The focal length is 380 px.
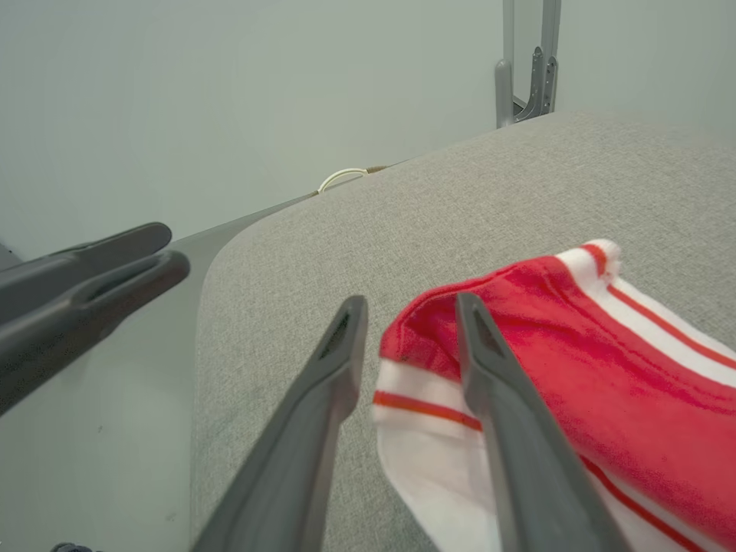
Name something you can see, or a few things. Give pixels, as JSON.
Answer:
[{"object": "white striped cuff", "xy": [420, 438]}]

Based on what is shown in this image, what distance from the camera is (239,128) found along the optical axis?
81.0cm

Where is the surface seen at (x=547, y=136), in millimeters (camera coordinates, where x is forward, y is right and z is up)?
(362, 178, 139)

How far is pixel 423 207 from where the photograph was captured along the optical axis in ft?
1.036

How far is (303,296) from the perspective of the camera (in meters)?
0.279

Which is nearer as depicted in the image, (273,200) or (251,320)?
(251,320)

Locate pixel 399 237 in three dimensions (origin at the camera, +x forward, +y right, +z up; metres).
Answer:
(0.293, 0.024, 0.030)

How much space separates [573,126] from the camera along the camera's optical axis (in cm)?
36.3

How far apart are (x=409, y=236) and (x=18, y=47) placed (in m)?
0.776

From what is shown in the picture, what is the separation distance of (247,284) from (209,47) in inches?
24.12

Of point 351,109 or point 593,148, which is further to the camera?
point 351,109

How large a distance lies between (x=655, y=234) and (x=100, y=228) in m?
0.997

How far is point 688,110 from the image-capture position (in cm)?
58.1

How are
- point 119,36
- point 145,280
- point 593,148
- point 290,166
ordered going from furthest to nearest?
point 290,166 → point 119,36 → point 593,148 → point 145,280

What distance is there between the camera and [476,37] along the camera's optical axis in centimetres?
81.4

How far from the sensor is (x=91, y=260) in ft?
0.506

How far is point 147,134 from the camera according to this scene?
771 mm

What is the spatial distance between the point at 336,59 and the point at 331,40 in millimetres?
36
